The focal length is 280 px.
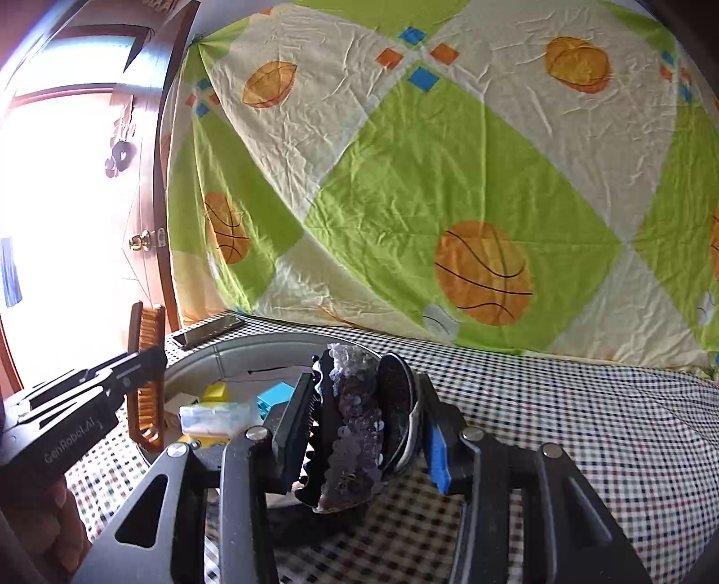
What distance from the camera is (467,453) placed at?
6.9 cm

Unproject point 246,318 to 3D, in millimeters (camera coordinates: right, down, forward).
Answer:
(-267, 20, 599)

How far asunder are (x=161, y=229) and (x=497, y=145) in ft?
2.698

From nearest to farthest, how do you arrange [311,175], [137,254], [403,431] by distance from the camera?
1. [403,431]
2. [311,175]
3. [137,254]

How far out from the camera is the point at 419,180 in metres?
0.364

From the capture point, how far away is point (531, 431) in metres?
0.246

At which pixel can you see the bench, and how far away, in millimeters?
(583, 427), 228 millimeters

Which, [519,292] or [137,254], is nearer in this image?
[519,292]

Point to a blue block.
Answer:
(273, 398)

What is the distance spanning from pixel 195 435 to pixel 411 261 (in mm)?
365

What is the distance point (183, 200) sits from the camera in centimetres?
55.7

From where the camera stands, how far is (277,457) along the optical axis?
0.068 meters

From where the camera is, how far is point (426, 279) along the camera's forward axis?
41.9 cm

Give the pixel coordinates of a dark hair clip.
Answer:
[354, 422]

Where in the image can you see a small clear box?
(211,418)

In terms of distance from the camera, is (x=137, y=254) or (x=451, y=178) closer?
(x=451, y=178)

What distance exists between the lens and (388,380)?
10.4cm

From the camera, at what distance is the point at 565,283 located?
12.99 inches

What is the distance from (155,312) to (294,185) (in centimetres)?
37.6

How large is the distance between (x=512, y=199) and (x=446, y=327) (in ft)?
0.771

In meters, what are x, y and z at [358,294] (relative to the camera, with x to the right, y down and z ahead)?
(-0.007, -0.026, 0.492)
